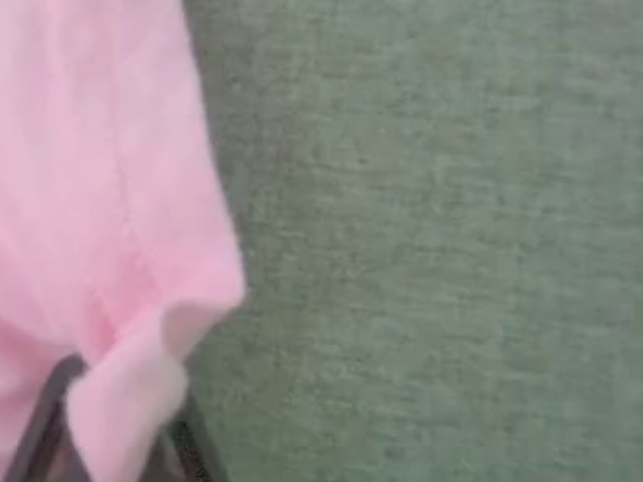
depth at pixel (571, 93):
126 millimeters
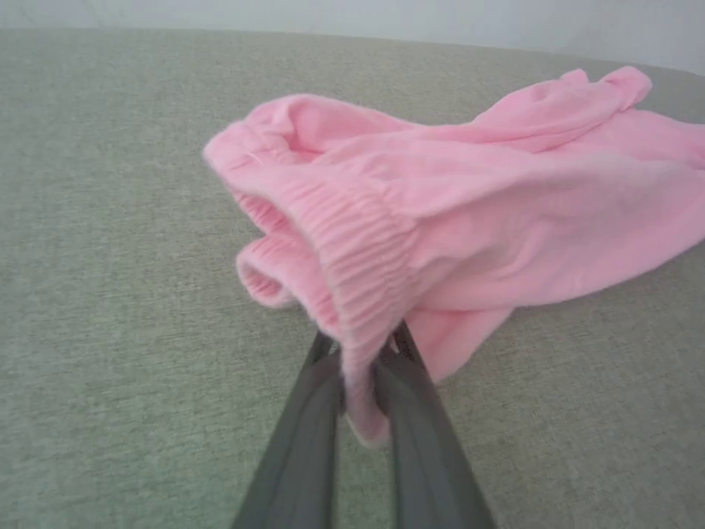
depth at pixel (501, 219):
134 millimeters
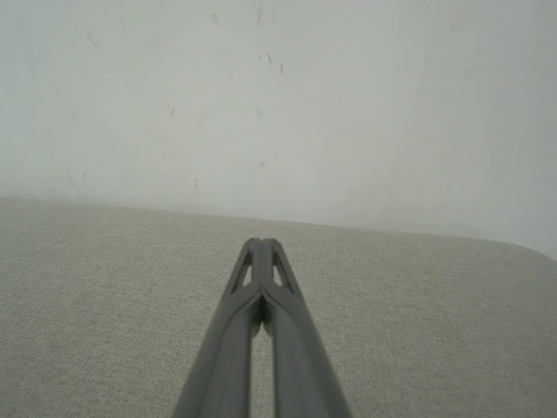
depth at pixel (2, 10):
434 millimeters
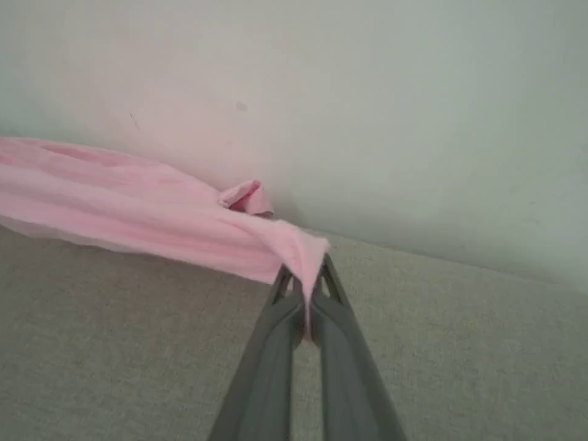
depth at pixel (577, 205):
259 millimeters
